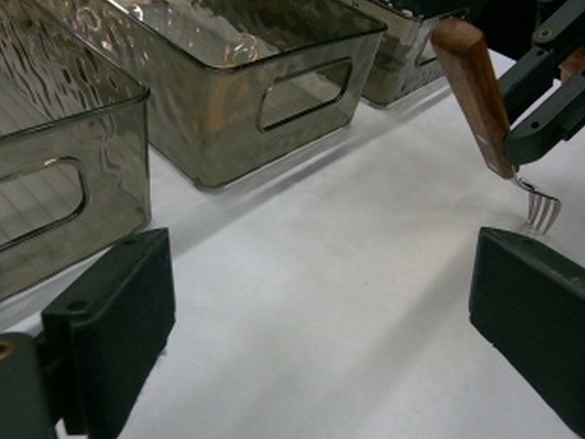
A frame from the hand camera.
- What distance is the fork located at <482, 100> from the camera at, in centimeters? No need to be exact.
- approximately 15 centimeters
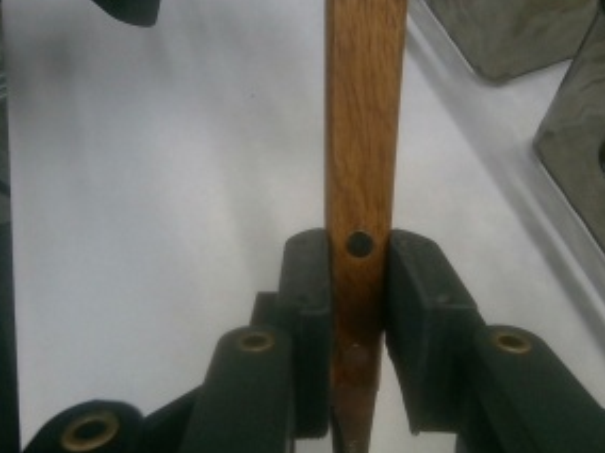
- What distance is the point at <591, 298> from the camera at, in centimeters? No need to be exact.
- approximately 18 centimeters
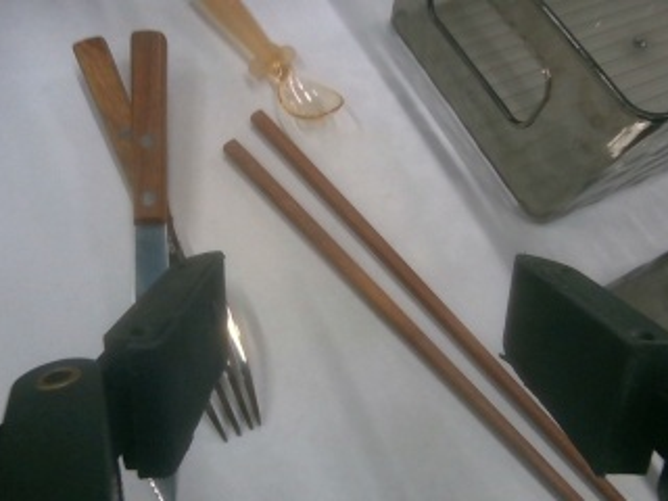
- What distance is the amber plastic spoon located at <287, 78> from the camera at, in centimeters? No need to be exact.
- approximately 24 centimeters
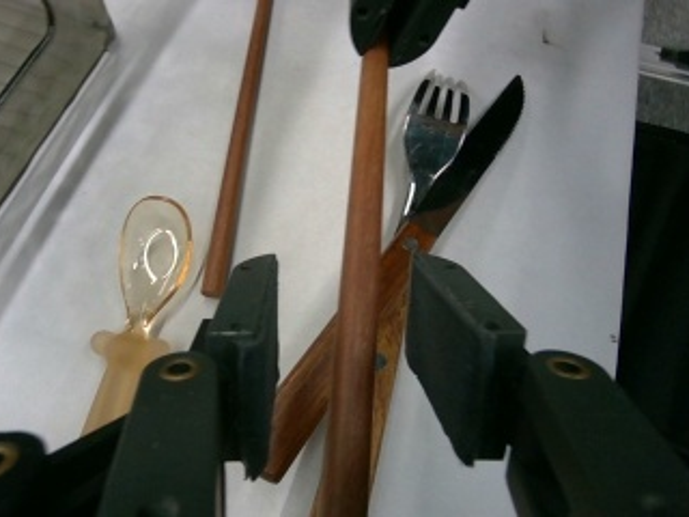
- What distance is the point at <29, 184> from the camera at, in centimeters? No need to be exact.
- approximately 18 centimeters
